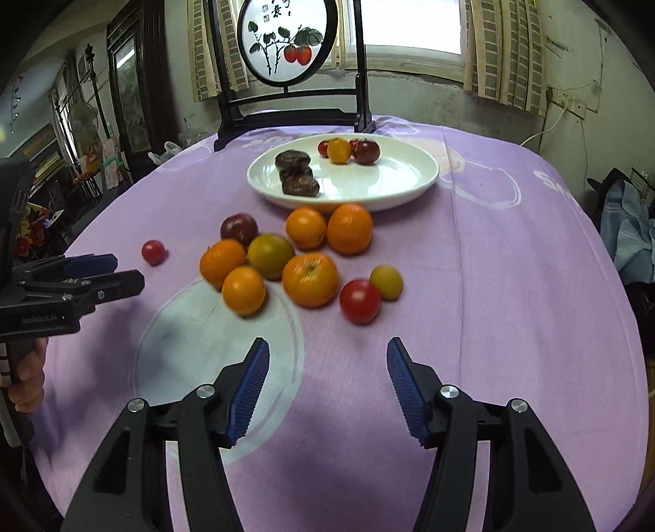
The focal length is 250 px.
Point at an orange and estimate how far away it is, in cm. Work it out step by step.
Position in the image: (310, 278)
Edges: (283, 286), (338, 275)
Size in pixels = √((338 - 283)² + (286 - 275)²) = 56 px
True size ≈ 4.2 cm
Distance from the camera = focal length × true size / size in pixels = 250 × 4.2 / 56 = 18.8 cm
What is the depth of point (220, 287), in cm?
21.5
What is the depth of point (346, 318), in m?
0.186
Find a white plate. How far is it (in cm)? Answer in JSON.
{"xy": [405, 170], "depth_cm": 32.3}
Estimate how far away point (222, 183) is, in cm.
36.3
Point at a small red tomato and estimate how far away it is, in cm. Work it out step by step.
Position in the image: (360, 300)
Edges: (343, 286), (375, 316)
Size in pixels = √((375 - 343)² + (316 - 286)²) = 44 px
True size ≈ 3.1 cm
Distance from the camera = focal length × true size / size in pixels = 250 × 3.1 / 44 = 17.6 cm
